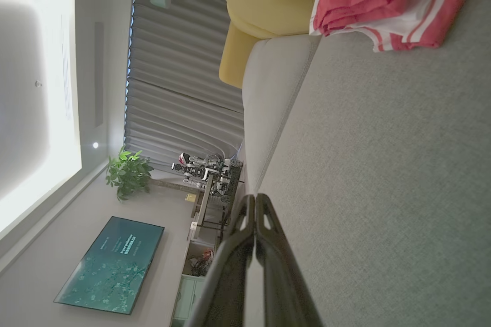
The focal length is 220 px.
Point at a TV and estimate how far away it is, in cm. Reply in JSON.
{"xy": [101, 287], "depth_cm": 235.2}
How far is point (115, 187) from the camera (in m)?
3.649
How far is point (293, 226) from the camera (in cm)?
30.3
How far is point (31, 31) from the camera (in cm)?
195.5
